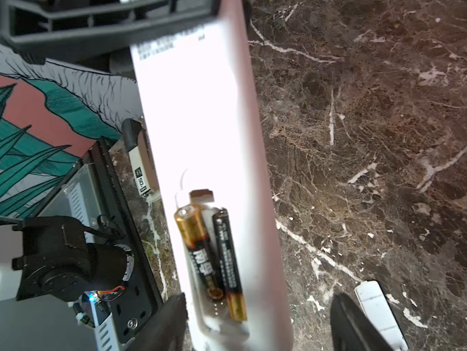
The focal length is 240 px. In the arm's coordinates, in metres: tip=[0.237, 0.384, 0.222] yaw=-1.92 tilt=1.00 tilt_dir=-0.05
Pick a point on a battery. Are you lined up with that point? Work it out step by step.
Battery: pixel (189, 214)
Going straight down, the gripper lands at: (255, 306)
Error right in the image ≈ -0.016 m
Error up in the image ≈ 0.030 m
Image right, in the arm's axes = (cos(yaw), sin(yaw)) = (cos(-1.92), sin(-1.92)) = (-0.342, -0.940)
Image up, in the arm's axes = (-sin(yaw), cos(yaw)) = (0.940, -0.342)
Move = error right × image right + error up × image up = -0.016 × (-0.342, -0.940) + 0.030 × (0.940, -0.342) = (0.034, 0.005) m
New position = tip + move = (0.237, 0.384) + (0.034, 0.005) = (0.271, 0.389) m
Distance to move = √(0.034² + 0.005²) = 0.034 m
Lined up (within 0.02 m)? 0.034 ≥ 0.02, so no
